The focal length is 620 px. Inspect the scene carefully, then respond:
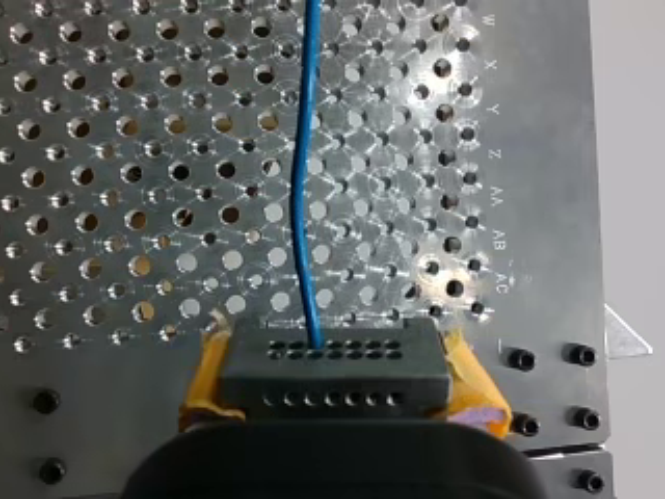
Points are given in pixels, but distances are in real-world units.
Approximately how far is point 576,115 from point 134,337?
0.737 ft

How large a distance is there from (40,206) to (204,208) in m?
0.068

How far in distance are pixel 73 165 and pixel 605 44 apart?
0.252 meters

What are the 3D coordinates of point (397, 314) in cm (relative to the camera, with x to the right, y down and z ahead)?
(3.0, 3.0, 28.6)

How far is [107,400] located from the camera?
0.268m

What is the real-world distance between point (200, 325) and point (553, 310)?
163mm

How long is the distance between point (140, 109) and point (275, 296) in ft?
0.326

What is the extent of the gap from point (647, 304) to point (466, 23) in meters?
0.166

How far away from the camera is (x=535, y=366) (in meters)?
0.293

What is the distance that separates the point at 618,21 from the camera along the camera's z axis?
30.8 centimetres

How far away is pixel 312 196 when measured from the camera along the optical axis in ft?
0.916

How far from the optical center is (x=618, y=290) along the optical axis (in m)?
0.316

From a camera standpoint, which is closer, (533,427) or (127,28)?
(127,28)

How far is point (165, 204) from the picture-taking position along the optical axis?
0.889ft

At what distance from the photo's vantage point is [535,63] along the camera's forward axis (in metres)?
0.292

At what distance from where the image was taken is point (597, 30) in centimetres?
30.5

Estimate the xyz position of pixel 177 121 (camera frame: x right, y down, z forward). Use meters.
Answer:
(-0.068, -0.056, 0.275)

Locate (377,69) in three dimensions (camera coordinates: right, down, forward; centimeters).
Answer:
(2.0, -8.0, 28.3)

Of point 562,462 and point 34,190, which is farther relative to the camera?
point 562,462

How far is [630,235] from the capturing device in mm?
316
